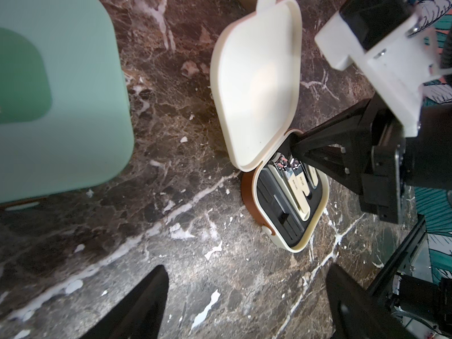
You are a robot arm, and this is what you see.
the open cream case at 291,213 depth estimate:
209 mm
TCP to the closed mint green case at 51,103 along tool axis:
34 mm
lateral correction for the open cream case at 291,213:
right
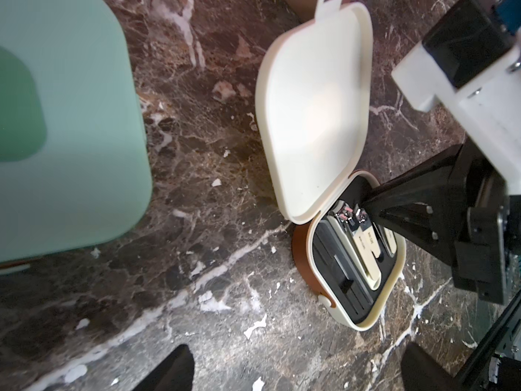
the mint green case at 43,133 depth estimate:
95 mm
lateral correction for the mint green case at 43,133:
left
